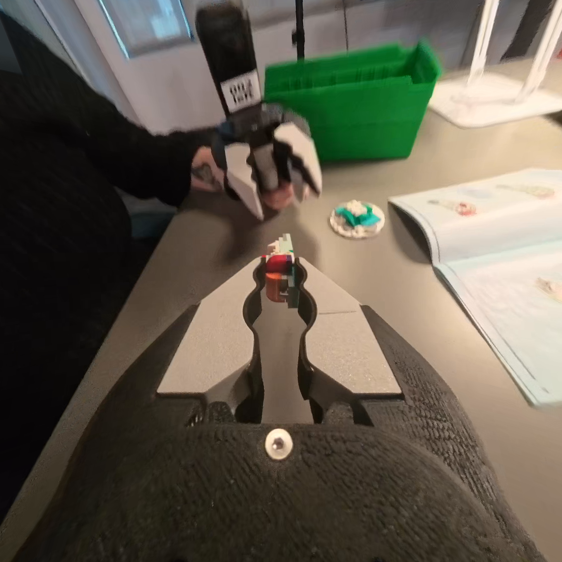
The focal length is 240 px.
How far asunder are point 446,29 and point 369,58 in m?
2.65

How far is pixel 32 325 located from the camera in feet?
0.65

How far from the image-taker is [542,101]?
40.0cm

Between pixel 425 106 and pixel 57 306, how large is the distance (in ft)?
1.54

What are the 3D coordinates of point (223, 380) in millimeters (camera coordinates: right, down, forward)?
(-16, 28, 67)

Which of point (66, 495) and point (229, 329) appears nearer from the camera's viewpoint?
point (66, 495)

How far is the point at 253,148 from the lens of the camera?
10.00 inches

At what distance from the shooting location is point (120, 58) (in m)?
2.33

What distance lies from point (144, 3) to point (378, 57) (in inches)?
116.67

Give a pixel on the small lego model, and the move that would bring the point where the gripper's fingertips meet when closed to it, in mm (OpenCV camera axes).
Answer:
(281, 273), offset (1, 9, -10)

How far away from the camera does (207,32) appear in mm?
193

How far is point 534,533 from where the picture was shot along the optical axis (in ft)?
0.40

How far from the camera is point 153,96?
253.6 cm

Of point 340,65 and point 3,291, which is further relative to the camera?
point 340,65

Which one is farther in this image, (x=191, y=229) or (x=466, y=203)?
(x=191, y=229)

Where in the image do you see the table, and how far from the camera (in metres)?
(212, 243), 0.312 metres

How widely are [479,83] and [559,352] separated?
1.914 ft

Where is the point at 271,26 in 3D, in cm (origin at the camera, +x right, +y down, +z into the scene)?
(-8.6, -224.2, 207.7)

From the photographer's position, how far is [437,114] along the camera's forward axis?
17.50 inches
